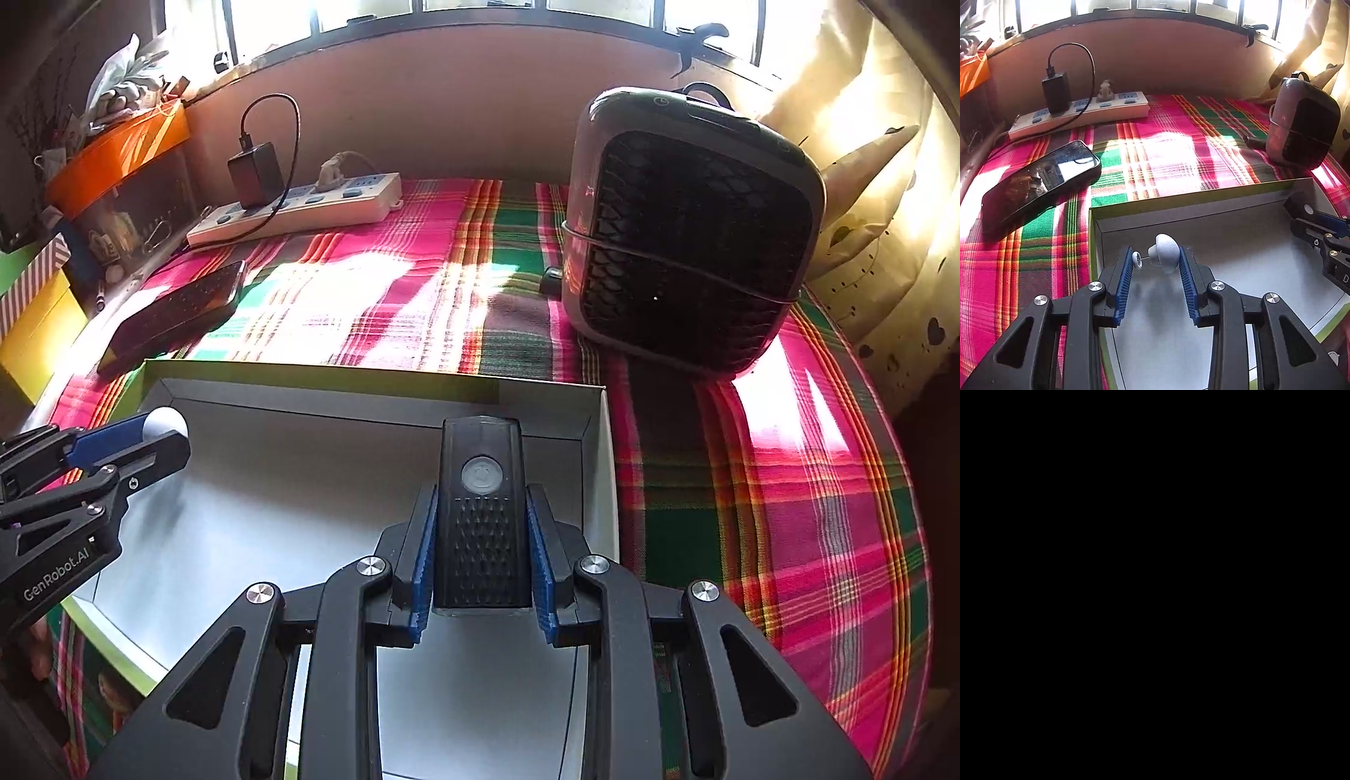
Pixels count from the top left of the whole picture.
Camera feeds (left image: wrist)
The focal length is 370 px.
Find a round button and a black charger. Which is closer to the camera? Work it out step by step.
Round button: pixel (482, 474), depth ~ 11.4 cm
Black charger: pixel (256, 176), depth ~ 27.1 cm
Depths: 11.4 < 27.1
Closer: round button
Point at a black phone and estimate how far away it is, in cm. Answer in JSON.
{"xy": [174, 312], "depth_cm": 21.8}
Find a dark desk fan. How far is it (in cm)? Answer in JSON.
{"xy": [690, 235], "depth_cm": 11.8}
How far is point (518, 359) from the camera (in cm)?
18.4
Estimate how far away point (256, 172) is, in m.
0.268
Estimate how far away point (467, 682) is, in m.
0.097
